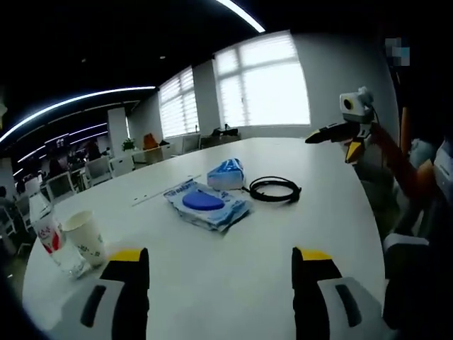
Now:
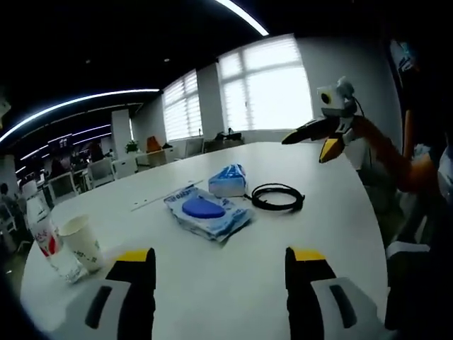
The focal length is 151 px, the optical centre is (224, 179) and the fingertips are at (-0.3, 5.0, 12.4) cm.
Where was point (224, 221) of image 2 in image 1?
[223, 212]
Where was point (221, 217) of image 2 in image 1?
[221, 208]
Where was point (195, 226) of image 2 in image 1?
[196, 217]
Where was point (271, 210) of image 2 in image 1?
[269, 201]
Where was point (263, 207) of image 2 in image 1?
[261, 198]
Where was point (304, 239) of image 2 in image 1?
[302, 230]
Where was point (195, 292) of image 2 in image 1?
[197, 281]
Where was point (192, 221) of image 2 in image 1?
[192, 213]
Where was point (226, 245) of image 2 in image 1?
[226, 235]
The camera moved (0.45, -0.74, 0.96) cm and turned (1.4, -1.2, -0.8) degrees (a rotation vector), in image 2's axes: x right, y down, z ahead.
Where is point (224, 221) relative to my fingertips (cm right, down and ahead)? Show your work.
Same point in image 1: (223, 212)
Lens distortion: small
Corrected for the turn = (223, 212) rotated by (-1.4, 1.2, 0.8) degrees = (226, 216)
Parallax in y = 216 - 221 = -5 px, too small to triangulate
Depth by eye: about 26.7 cm
Right of the camera: about 0.0 cm
Down from the camera: about 7.6 cm
From the fingertips = (right, down, depth) - fingertips = (0.0, 7.6, 26.7) - (-0.3, 5.0, 12.4) = (0.3, 2.6, 14.3) cm
Would closing now pinch that exact spot? no
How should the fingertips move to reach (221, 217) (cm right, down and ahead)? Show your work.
Same point in image 1: (221, 208)
Lens distortion: small
Corrected for the turn = (221, 208) rotated by (-1.4, 1.2, 0.8) degrees = (224, 212)
Parallax in y = 212 - 217 = -5 px, too small to triangulate
Depth by eye: about 29.8 cm
Right of the camera = (x - centre x) * depth / focal length = (221 - 224) * 29.8 / 151 = -0.6 cm
Down from the camera = (y - centre y) * depth / focal length = (217 - 179) * 29.8 / 151 = 7.5 cm
From the fingertips = (right, down, depth) - fingertips = (-0.6, 7.5, 29.8) - (-0.3, 5.0, 12.4) = (-0.3, 2.5, 17.4) cm
Would closing now pinch that exact spot? no
